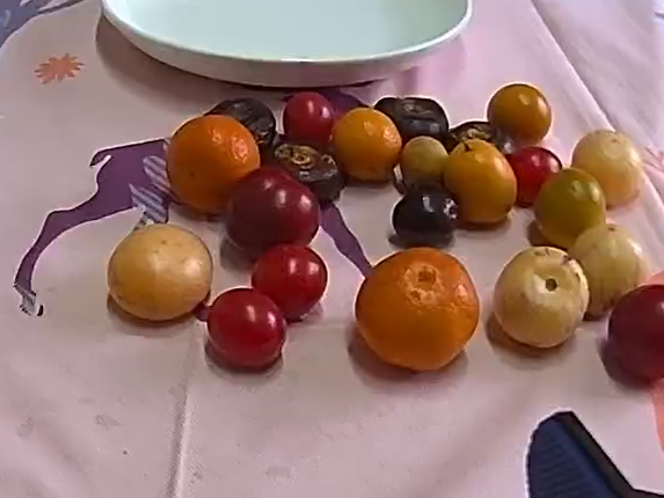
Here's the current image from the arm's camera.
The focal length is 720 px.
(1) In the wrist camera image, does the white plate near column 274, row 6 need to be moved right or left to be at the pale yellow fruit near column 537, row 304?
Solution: right
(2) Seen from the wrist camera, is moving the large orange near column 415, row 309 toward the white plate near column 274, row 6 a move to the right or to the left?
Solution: left
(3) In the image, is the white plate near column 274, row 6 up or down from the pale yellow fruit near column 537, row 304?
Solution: up
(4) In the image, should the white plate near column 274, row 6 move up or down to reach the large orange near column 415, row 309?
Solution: down
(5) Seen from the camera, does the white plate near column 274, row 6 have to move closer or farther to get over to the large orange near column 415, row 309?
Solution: closer
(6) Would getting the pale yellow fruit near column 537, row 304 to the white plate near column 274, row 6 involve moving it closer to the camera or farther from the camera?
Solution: farther
